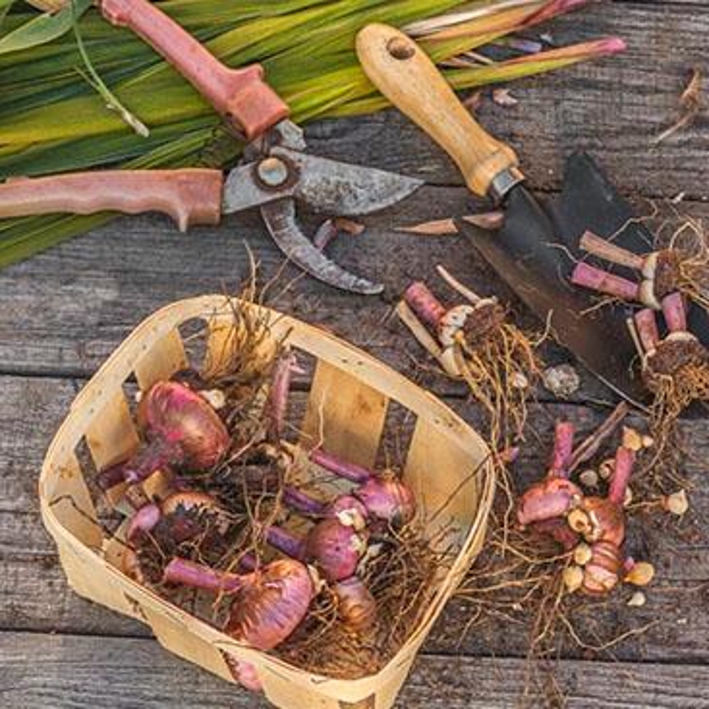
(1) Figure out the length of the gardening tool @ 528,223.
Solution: Approximately 0.214 meters.
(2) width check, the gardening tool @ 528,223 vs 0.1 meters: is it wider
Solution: no
